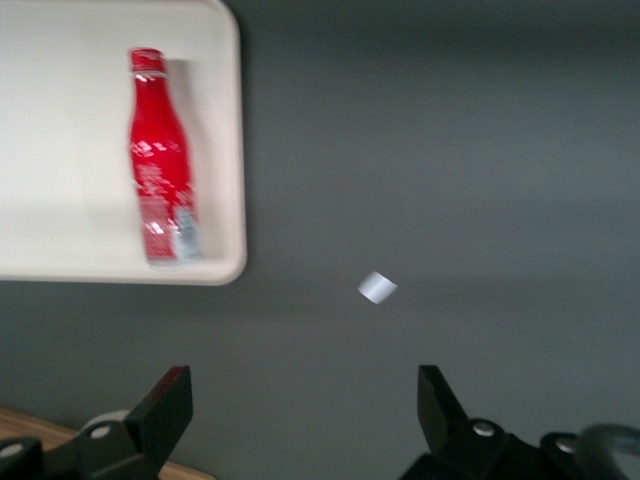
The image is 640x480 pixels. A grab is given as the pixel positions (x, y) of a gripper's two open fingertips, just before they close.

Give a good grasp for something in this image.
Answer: [[127, 181], [213, 167]]

